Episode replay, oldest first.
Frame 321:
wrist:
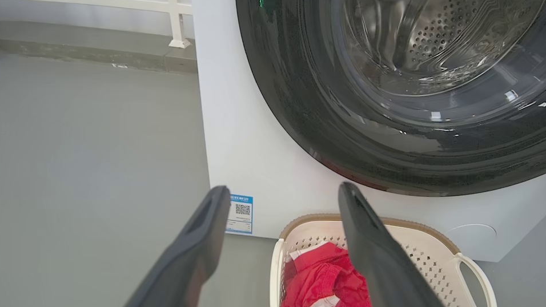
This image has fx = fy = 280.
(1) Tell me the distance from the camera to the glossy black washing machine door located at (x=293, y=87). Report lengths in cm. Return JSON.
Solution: {"value_cm": 32.3}
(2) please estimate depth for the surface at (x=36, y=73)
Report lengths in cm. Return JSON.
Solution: {"value_cm": 107.5}
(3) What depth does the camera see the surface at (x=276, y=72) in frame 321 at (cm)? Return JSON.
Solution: {"value_cm": 31.2}
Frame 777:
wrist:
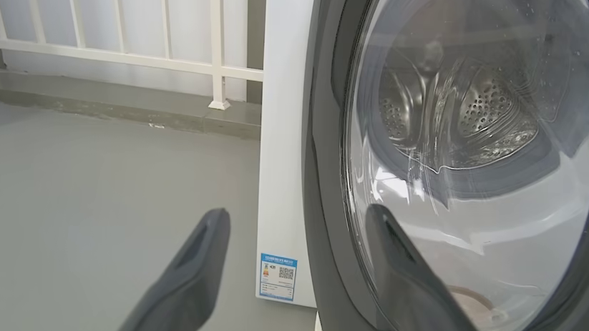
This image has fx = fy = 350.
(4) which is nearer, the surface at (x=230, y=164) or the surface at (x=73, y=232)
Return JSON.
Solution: {"value": "surface at (x=73, y=232)"}
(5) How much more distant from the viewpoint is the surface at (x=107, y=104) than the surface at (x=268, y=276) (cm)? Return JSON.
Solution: {"value_cm": 69.9}
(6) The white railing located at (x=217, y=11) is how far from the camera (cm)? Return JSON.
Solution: {"value_cm": 115.8}
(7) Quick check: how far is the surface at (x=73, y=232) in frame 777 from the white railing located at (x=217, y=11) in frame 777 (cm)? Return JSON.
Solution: {"value_cm": 77.4}
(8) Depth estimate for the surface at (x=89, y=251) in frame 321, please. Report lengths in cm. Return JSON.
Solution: {"value_cm": 55.3}
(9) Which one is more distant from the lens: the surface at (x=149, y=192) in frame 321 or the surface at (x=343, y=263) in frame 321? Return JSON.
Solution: {"value": "surface at (x=149, y=192) in frame 321"}
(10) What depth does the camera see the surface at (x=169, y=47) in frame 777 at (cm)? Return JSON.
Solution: {"value_cm": 127.6}
